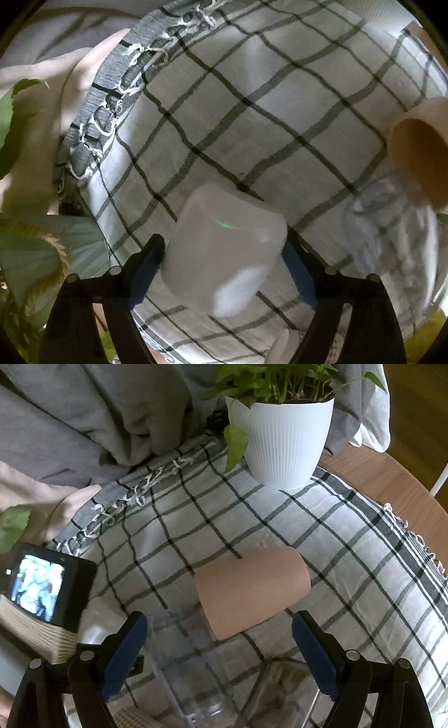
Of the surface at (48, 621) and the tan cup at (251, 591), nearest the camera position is the surface at (48, 621).
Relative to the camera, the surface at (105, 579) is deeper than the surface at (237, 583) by 0.109 meters.
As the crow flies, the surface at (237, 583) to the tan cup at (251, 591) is 0.016 meters.
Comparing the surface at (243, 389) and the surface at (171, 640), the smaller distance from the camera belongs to the surface at (243, 389).
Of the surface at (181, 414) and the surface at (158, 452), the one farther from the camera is the surface at (158, 452).
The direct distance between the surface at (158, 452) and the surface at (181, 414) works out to 0.090 meters.
